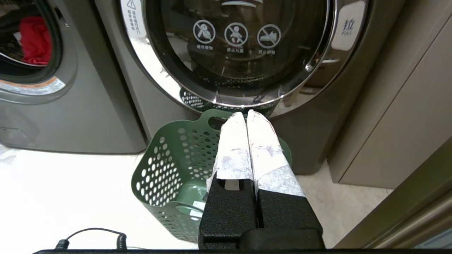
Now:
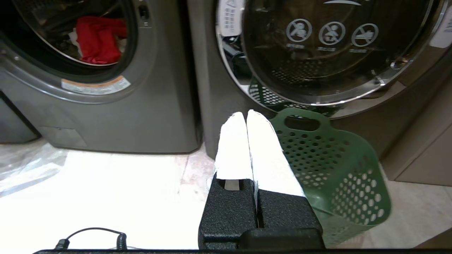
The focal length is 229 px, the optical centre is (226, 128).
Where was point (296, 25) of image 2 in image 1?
[200, 26]
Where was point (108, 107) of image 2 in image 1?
[46, 107]
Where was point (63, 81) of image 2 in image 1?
[0, 81]
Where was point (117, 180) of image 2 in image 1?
[62, 180]
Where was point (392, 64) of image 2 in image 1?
[306, 65]
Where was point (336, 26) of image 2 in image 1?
[238, 28]
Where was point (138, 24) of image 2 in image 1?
[60, 26]
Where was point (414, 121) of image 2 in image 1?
[347, 123]
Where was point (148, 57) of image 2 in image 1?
[75, 58]
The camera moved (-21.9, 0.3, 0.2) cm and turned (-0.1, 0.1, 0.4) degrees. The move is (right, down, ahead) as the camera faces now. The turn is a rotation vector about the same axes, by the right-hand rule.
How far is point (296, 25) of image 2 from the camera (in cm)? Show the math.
Match in image 1: (200, 26)
Lens distortion: small
Without the rotation = (200, 26) rotated by (0.1, -0.1, -0.4) degrees = (199, 26)
Shift in x = 199 - 296 = -97 px
Pixels from centre = 199 - 226 = -27 px
Depth = (focal length × move right - pixels from centre × move ahead) / shift = (229 × (-21.9) - (-27) × 0.2) / (-97) = (-5015.1 - (-5.4)) / (-97) = -5009.7 / (-97) = 51.6 cm
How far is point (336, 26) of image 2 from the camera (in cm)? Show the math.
Match in image 1: (238, 28)
Lens distortion: small
Without the rotation = (238, 28) rotated by (0.1, -0.1, -0.4) degrees = (237, 27)
Shift in x = 237 - 336 = -99 px
Pixels from centre = 237 - 226 = 11 px
Depth = (focal length × move right - pixels from centre × move ahead) / shift = (229 × (-21.9) - 11 × 0.2) / (-99) = (-5015.1 - 2.2) / (-99) = -5017.3 / (-99) = 50.7 cm
